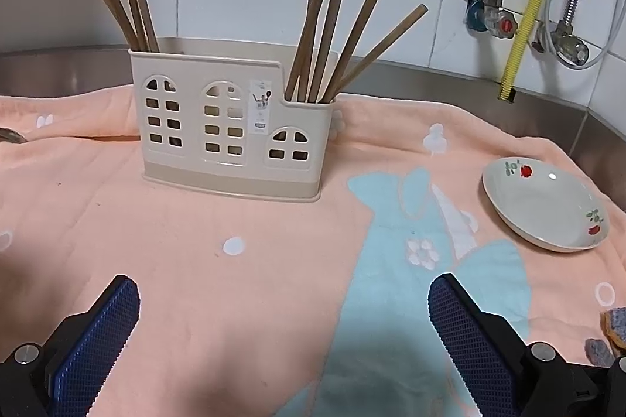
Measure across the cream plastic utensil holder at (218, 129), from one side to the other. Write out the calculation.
Real span ≈ 15.4 cm
Edge pixels: (223, 193), (234, 41)
Span in pixels = √((234 - 223)² + (193 - 41)²) = 152 px
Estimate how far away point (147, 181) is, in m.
0.37
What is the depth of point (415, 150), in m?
0.46
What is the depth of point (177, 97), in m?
0.31
